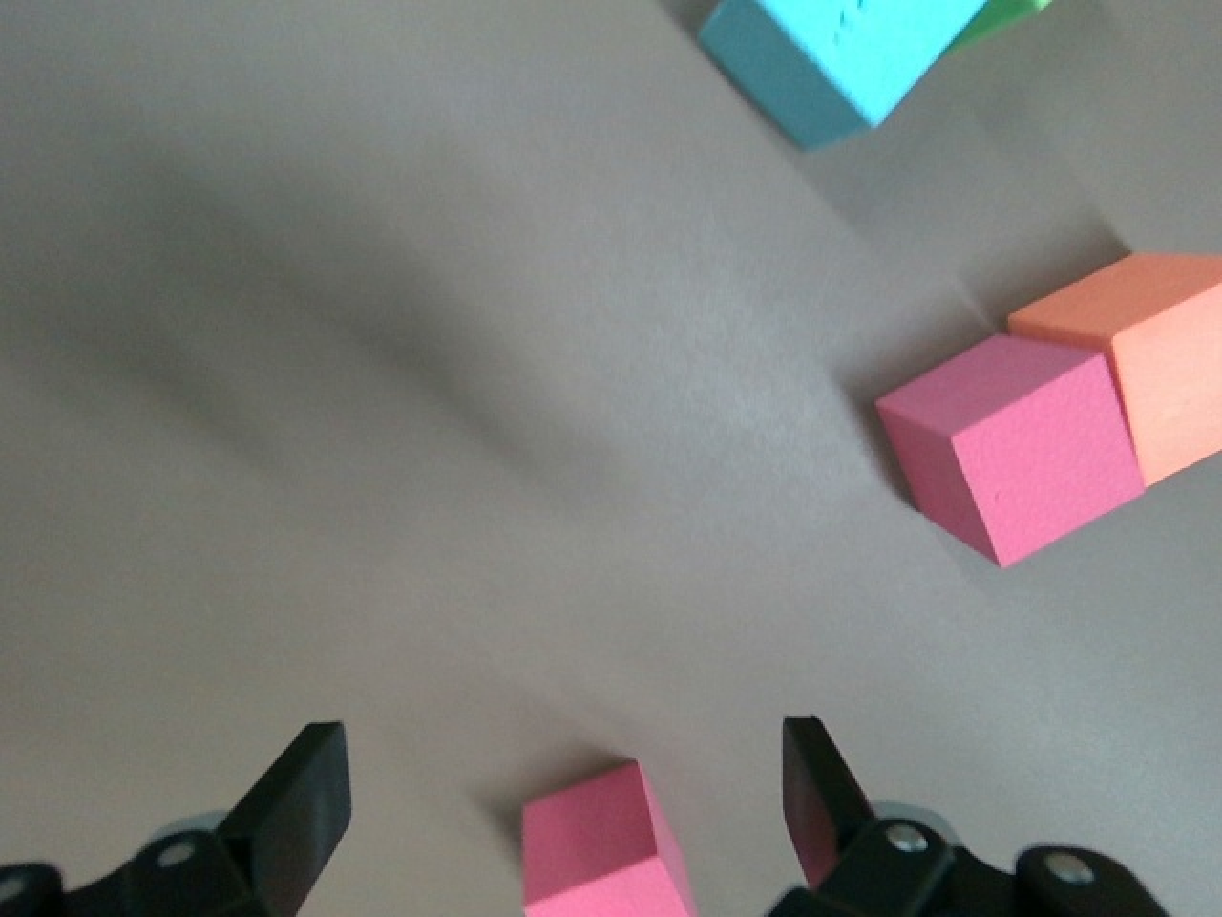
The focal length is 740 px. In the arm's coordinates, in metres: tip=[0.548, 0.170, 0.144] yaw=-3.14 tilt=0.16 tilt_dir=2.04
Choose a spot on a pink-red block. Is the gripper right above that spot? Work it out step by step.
Pink-red block: at (602, 853)
Going straight down, the gripper lands at: (559, 512)
Error right in the image ~ 0.013 m
Error up in the image ~ -0.133 m
Image right, in the arm's axes = (cos(yaw), sin(yaw)) = (cos(-3.14), sin(-3.14)) = (-1.000, -0.002)
Image up, in the arm's axes = (-sin(yaw), cos(yaw)) = (0.002, -1.000)
Move = error right * image right + error up * image up = 0.013 * (-1.000, -0.002) + (-0.133) * (0.002, -1.000) = (-0.013, 0.133) m
Target = tip + move = (0.548, 0.170) + (-0.013, 0.133) = (0.535, 0.303) m
Length of the move = sqrt((-0.013)**2 + 0.133**2) = 0.134 m
Lined up (within 0.02 m)? 0.134 >= 0.02, so no
